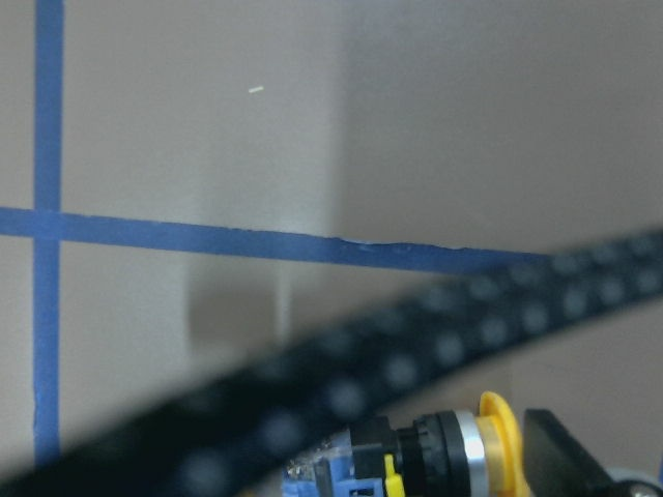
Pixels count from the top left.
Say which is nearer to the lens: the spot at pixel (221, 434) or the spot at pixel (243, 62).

The spot at pixel (221, 434).

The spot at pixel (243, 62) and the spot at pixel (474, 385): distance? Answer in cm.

14.5 cm.

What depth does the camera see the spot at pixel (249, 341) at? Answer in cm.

18.1 cm.

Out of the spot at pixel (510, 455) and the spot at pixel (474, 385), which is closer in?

The spot at pixel (510, 455).

